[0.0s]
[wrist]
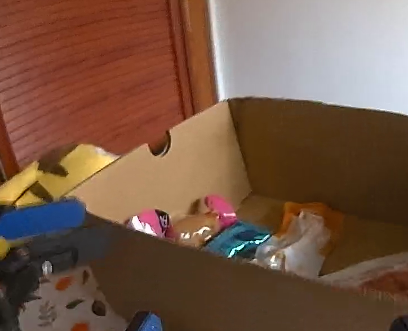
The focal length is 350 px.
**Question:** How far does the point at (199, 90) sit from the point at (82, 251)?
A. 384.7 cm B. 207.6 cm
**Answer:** B

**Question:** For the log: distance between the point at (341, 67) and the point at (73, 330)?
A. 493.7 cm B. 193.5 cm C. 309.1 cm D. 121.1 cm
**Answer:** B

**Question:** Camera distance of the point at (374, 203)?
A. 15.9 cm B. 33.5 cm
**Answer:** B

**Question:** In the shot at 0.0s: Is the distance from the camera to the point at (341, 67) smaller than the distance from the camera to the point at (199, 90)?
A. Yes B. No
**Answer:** A

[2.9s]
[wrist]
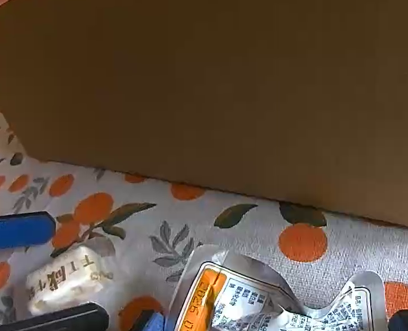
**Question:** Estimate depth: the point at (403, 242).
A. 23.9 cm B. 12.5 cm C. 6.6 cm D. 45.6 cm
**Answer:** B

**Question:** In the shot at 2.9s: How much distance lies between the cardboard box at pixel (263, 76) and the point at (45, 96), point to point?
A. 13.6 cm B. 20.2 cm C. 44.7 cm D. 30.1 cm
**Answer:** A

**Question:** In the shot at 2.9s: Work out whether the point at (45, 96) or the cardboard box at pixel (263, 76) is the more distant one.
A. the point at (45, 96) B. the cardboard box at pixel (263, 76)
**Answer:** A

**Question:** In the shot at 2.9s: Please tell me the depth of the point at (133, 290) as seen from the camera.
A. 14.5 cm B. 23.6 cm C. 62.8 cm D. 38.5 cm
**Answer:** A

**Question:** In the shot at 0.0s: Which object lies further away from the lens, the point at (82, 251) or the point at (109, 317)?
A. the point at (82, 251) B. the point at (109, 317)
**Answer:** B

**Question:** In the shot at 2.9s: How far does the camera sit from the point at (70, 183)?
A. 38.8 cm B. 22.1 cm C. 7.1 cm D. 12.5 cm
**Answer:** B

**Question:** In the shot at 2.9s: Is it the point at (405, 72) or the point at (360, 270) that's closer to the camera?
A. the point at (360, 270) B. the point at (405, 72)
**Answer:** B

